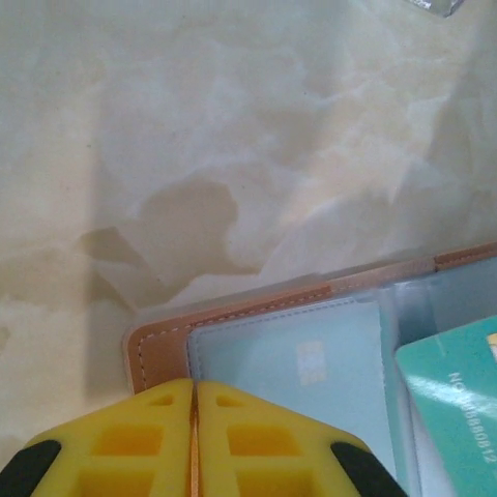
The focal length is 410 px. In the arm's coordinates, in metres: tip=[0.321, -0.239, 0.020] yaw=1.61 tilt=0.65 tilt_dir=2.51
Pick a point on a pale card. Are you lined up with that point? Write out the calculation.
Pale card: at (302, 357)
Spot straight below the gripper: (185, 393)
Gap right in the image ≈ 0.031 m
Gap up in the image ≈ 0.007 m
Image right, in the arm's axes = (cos(yaw), sin(yaw)) = (cos(1.61), sin(1.61)) = (-0.039, 0.999)
Image up, in the arm's axes = (-sin(yaw), cos(yaw)) = (-0.999, -0.039)
Move = gap right × image right + gap up × image up = 0.031 × (-0.039, 0.999) + 0.007 × (-0.999, -0.039) = (-0.008, 0.031) m
Target = tip + move = (0.321, -0.239) + (-0.008, 0.031) = (0.313, -0.208) m
Length of the move = √((-0.008)² + 0.031²) = 0.032 m
Lined up (within 0.02 m)? 0.032 ≥ 0.02, so no
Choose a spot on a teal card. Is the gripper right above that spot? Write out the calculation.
Teal card: at (473, 383)
Spot straight below the gripper: (185, 393)
Gap right in the image ≈ 0.072 m
Gap up in the image ≈ 0.000 m
Image right, in the arm's axes = (cos(yaw), sin(yaw)) = (cos(1.61), sin(1.61)) = (-0.039, 0.999)
Image up, in the arm's axes = (-sin(yaw), cos(yaw)) = (-0.999, -0.039)
Move = gap right × image right + gap up × image up = 0.072 × (-0.039, 0.999) + 0.000 × (-0.999, -0.039) = (-0.003, 0.072) m
Target = tip + move = (0.321, -0.239) + (-0.003, 0.072) = (0.318, -0.167) m
Length of the move = √((-0.003)² + 0.072²) = 0.072 m
Lined up (within 0.02 m)? 0.072 ≥ 0.02, so no
